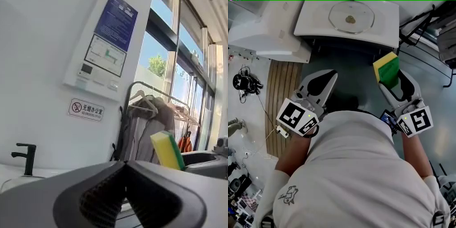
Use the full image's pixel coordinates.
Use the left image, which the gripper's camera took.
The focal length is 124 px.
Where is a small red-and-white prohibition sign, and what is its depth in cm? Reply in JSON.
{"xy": [85, 109], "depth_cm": 82.6}
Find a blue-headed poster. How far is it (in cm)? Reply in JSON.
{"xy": [116, 35], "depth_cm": 90.0}
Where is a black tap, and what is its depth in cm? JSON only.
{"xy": [28, 155], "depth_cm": 52.3}
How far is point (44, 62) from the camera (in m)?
0.66
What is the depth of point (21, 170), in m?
0.53
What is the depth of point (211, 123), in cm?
334.1
